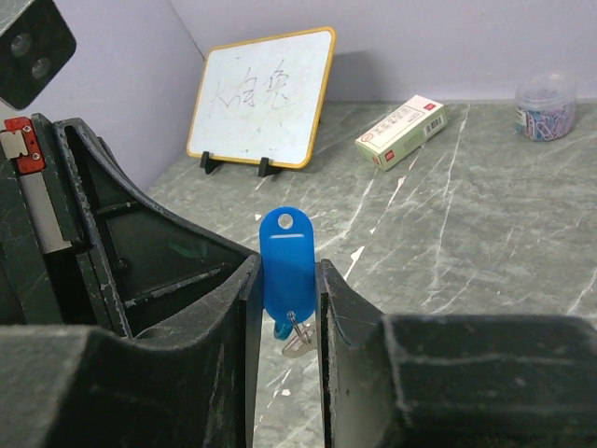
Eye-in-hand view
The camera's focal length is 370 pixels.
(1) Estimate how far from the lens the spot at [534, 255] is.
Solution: 33.7 centimetres
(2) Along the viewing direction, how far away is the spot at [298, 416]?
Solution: 32.3 centimetres
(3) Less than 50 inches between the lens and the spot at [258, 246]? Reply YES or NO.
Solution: YES
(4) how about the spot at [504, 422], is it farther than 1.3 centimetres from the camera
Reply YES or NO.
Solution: YES
